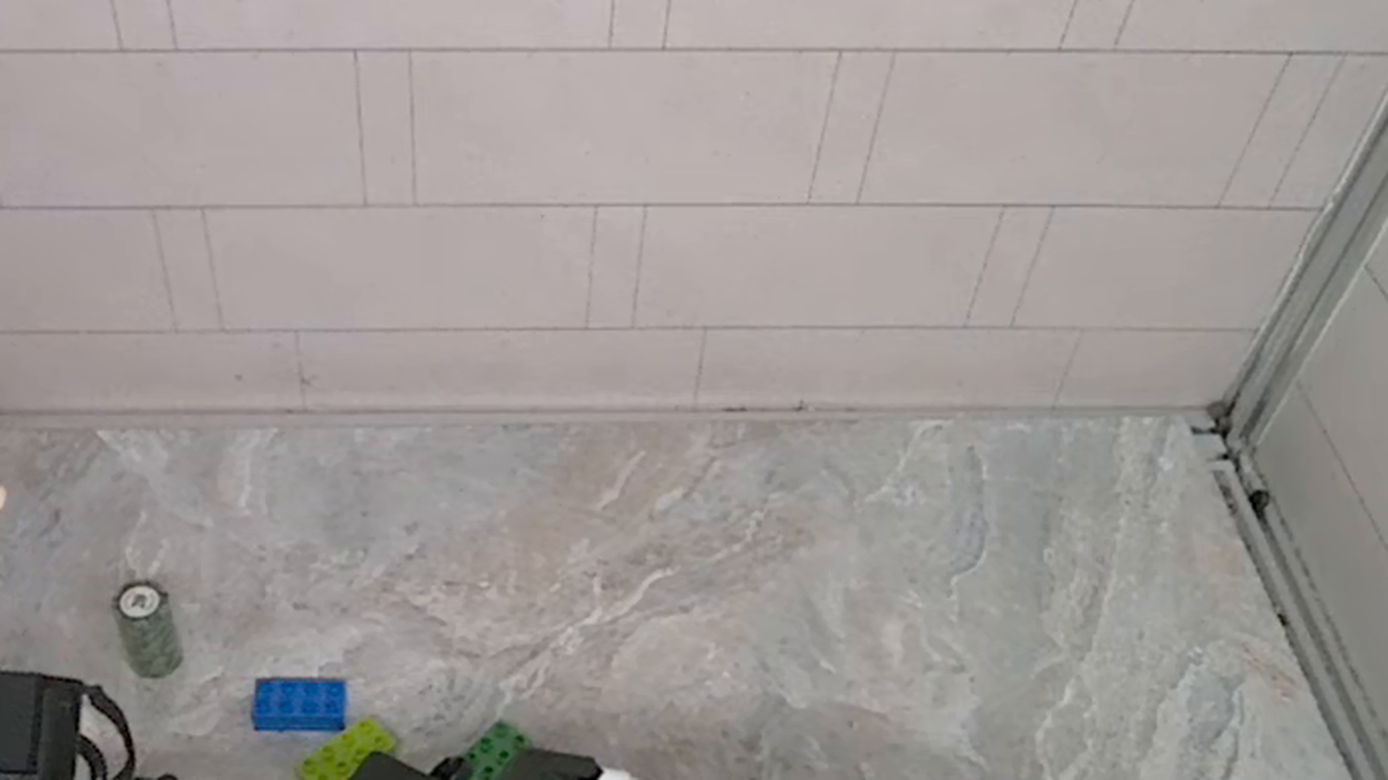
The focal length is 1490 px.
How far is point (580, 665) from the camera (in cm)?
106.0
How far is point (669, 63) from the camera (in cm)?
101.2
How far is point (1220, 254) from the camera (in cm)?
112.1
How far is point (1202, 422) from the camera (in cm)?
122.2
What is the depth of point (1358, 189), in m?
1.061
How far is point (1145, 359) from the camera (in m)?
1.203
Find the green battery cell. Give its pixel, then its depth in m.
(144, 612), 1.012 m
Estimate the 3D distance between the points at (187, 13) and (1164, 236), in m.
0.728
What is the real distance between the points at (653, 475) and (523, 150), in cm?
27.5
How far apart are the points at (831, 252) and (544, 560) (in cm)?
31.9
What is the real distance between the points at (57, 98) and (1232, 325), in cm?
90.4
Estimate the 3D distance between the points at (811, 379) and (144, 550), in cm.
55.2
